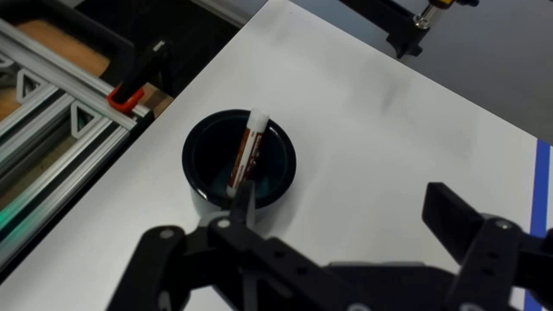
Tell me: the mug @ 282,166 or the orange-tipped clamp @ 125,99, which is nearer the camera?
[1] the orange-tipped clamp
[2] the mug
[2]

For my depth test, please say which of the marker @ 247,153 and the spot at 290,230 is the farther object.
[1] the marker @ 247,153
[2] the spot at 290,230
[2]

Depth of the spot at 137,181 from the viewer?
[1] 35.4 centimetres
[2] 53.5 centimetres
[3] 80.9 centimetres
[1]

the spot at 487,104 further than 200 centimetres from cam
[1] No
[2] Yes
[1]

